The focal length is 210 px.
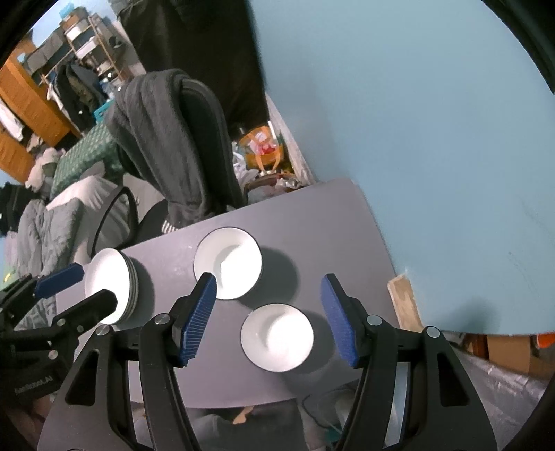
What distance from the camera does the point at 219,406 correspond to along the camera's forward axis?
0.967ft

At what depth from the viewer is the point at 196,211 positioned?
0.618m

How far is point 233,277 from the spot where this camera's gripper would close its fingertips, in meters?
0.237

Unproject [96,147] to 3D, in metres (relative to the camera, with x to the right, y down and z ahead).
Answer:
(-1.233, -0.555, 1.066)

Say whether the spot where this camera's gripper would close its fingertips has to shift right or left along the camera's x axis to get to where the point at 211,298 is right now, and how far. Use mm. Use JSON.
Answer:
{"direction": "left", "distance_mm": 34}

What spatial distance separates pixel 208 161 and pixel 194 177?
72mm

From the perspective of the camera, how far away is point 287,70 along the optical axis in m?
0.453

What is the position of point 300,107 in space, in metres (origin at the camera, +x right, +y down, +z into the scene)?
(0.081, -0.316, 0.507)

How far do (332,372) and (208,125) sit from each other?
51.5 cm

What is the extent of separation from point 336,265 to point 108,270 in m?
0.502

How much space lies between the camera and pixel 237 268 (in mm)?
356

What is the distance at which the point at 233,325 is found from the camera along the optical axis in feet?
1.156

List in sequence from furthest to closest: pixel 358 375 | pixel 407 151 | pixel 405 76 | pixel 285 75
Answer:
pixel 285 75 > pixel 358 375 > pixel 407 151 > pixel 405 76

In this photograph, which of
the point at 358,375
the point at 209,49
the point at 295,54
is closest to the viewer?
the point at 358,375

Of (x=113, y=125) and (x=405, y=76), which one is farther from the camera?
(x=113, y=125)

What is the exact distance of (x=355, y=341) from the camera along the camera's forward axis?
67 mm

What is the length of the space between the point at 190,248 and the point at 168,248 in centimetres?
5.5

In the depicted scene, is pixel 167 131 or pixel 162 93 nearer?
pixel 162 93

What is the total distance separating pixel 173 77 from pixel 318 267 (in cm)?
47.9

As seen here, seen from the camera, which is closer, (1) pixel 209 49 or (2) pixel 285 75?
(2) pixel 285 75

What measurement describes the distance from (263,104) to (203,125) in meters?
0.738

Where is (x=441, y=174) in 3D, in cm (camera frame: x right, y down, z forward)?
(16.4, -4.9, 15.3)

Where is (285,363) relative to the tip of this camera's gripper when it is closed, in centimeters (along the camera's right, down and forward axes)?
(2.1, 15.9, 13.0)

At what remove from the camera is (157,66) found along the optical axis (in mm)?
610

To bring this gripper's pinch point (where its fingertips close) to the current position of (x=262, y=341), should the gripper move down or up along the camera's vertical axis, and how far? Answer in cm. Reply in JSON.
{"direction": "down", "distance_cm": 14.2}

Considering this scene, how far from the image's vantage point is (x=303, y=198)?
1.369ft

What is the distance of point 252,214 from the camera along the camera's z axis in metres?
0.418
